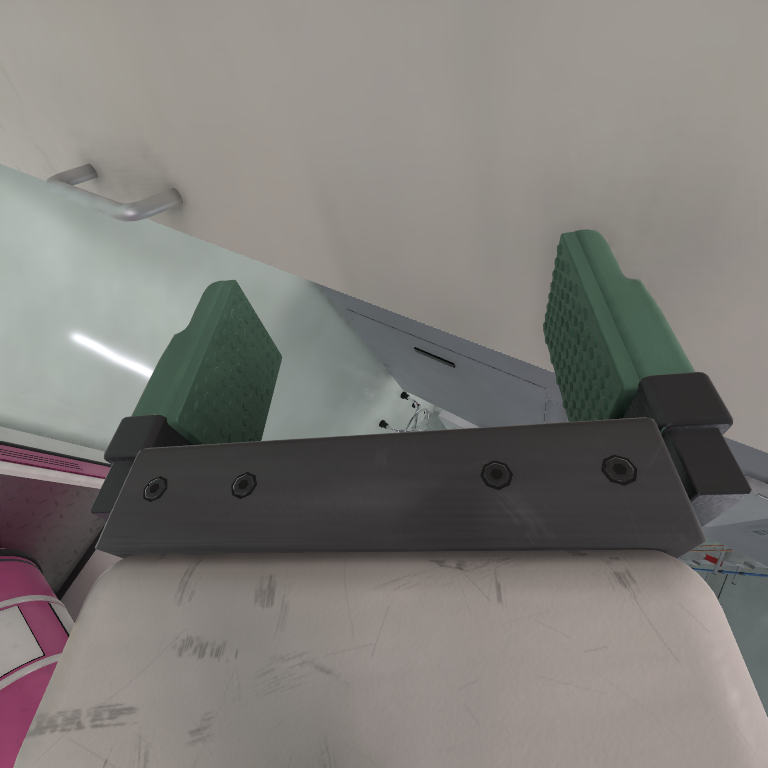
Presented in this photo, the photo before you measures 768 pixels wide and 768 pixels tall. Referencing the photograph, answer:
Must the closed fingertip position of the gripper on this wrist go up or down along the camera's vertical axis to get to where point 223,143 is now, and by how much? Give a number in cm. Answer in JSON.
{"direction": "up", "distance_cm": 11.2}

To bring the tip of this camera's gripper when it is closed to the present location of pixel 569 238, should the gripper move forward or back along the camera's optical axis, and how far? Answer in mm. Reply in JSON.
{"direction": "back", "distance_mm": 26}

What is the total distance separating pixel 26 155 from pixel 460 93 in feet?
1.831

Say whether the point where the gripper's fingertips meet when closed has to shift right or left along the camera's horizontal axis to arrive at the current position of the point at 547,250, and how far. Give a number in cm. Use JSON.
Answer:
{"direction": "right", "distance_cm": 5.7}

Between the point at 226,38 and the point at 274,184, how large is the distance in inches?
2.44

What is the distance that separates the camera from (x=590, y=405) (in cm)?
9.1

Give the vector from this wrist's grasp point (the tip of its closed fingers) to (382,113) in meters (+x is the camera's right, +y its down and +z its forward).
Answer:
(-0.005, -0.081, 0.026)

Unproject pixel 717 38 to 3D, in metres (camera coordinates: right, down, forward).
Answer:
(0.078, -0.081, 0.092)

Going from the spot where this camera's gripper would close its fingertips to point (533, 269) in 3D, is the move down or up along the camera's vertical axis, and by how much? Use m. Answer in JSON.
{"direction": "up", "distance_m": 0.020}

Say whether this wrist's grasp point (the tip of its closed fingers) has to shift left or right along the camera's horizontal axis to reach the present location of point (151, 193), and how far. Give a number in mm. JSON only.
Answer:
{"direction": "left", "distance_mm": 191}

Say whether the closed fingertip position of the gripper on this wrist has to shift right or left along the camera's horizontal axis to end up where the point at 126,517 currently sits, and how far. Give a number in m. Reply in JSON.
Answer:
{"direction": "left", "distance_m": 0.050}

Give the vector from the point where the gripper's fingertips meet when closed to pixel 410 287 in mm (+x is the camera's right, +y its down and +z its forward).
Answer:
(10, -24, 75)

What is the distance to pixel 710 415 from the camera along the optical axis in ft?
0.217

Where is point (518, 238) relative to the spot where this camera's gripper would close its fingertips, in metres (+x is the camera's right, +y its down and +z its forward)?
(0.048, -0.031, 0.023)

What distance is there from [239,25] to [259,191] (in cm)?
7.5

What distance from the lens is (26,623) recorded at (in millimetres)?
652

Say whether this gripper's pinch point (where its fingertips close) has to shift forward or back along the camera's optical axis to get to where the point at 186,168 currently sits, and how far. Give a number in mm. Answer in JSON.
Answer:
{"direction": "forward", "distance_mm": 135}

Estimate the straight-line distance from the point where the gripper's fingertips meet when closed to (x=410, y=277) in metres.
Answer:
0.077

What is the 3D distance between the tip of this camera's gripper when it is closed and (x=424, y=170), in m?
0.069

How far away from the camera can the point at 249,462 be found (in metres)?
0.072
